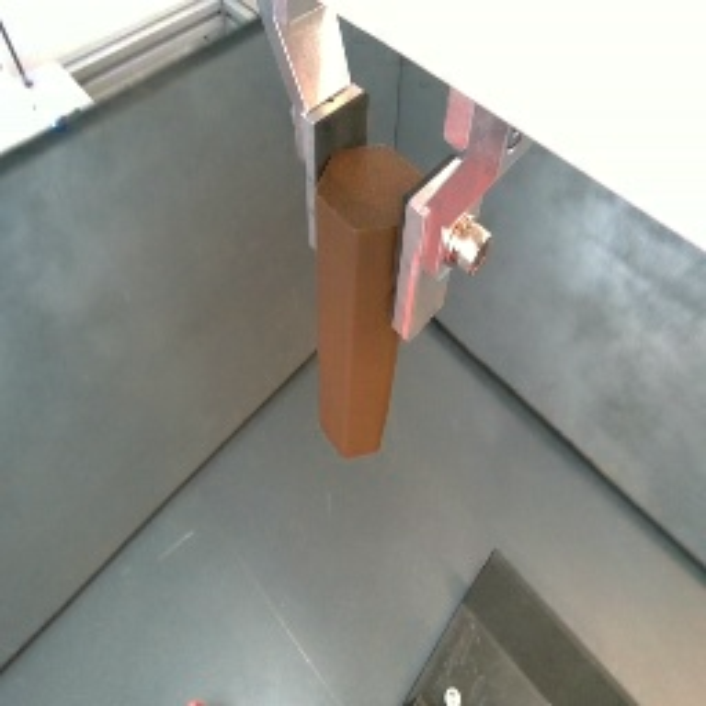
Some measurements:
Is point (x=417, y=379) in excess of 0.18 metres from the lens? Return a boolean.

true

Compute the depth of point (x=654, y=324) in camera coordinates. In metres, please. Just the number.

0.342

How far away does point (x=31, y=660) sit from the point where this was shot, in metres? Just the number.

0.305

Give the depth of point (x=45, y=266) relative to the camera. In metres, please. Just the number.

0.298

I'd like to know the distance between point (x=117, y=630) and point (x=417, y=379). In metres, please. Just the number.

0.291

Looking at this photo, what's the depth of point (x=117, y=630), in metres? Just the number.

0.314

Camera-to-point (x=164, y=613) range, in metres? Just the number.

0.320

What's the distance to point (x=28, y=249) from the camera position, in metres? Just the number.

0.293

